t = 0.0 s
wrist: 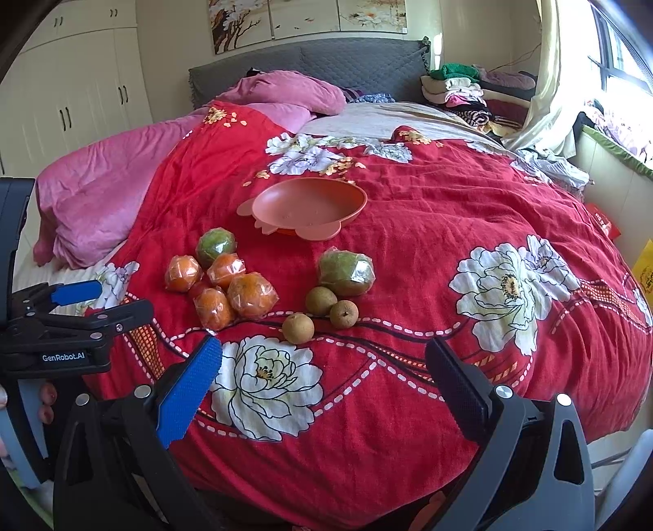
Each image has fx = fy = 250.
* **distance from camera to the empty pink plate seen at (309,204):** 346 mm
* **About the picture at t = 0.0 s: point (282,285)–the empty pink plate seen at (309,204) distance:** 149 mm
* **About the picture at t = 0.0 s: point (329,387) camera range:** 161 mm
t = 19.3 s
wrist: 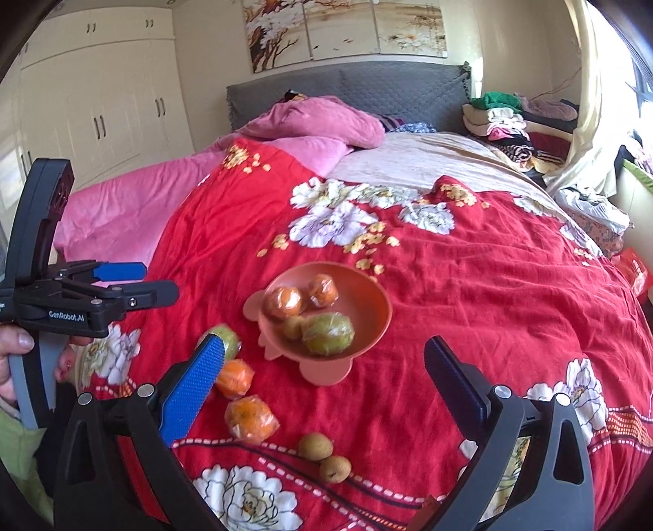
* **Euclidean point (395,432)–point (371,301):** 146 mm
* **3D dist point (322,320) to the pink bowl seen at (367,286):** 80 mm
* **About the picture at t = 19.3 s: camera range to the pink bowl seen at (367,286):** 289 mm
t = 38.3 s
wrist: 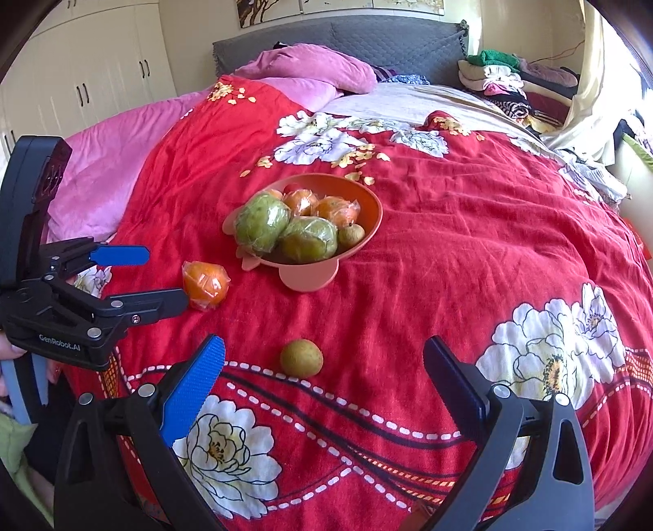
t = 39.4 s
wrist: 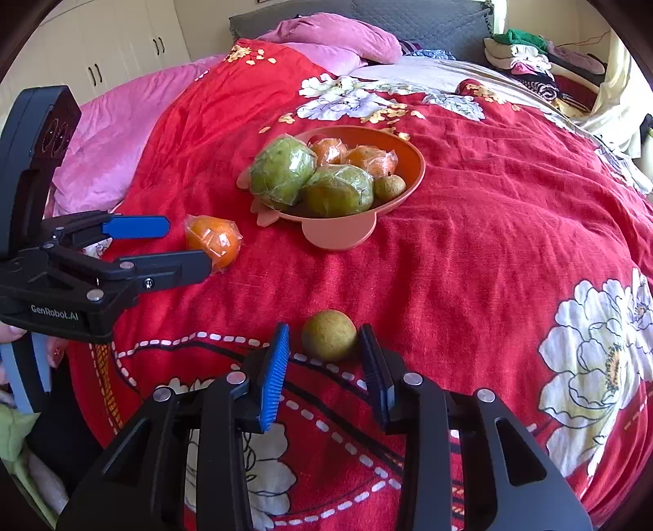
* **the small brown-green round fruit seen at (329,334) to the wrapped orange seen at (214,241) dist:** 98 mm
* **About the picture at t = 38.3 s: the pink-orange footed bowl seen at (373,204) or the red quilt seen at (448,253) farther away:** the pink-orange footed bowl
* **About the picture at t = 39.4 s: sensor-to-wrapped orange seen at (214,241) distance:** 152 mm
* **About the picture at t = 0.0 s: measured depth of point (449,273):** 216 mm
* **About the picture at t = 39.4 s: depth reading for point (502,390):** 85 mm
